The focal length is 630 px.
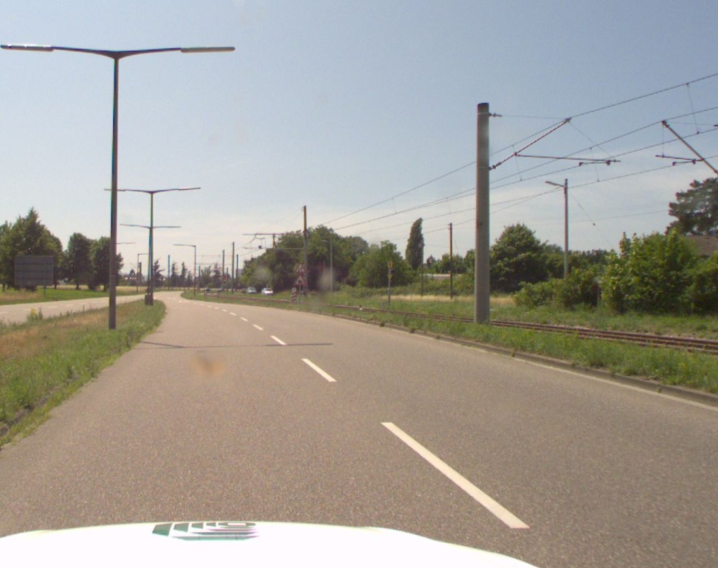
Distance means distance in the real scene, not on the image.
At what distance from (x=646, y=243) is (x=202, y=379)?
104 feet

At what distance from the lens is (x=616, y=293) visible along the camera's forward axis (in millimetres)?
38058

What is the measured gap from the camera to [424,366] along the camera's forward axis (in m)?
11.6

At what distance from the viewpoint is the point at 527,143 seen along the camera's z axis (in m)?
22.2

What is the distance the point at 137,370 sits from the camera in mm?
10669

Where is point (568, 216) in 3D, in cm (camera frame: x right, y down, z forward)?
(1169, -400, 4257)

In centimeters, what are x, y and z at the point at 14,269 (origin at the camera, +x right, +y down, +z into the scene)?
(-3744, -164, 6179)

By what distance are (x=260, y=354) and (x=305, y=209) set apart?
2343 inches

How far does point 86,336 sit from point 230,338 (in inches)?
174

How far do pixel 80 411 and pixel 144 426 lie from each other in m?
1.23

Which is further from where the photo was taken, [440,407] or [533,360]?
[533,360]

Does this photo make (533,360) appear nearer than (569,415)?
No

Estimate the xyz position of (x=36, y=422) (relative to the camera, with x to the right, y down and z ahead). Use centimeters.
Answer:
(-354, 152, 632)

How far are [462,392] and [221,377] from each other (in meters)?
3.66

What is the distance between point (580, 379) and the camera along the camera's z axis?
10624 millimetres

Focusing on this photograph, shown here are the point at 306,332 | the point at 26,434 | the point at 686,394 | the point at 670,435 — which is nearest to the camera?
the point at 26,434

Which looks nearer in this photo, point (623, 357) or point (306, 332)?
point (623, 357)

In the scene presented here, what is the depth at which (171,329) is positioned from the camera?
21602 millimetres

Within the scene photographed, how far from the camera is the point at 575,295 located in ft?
138

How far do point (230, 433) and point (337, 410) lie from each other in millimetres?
1746

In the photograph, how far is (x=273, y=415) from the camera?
284 inches

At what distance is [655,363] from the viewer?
1023cm

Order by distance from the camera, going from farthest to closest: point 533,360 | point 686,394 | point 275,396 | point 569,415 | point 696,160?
point 696,160 → point 533,360 → point 686,394 → point 275,396 → point 569,415
